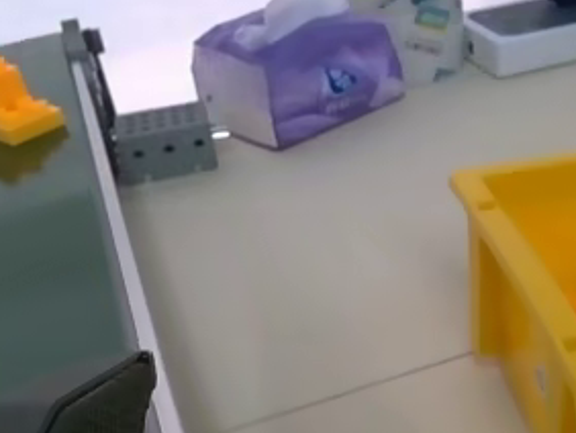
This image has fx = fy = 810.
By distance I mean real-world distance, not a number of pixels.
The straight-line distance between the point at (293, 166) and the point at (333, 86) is 6.9 centimeters.
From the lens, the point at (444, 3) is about 63.3 centimeters away.
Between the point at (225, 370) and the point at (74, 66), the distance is 30.0 centimeters.
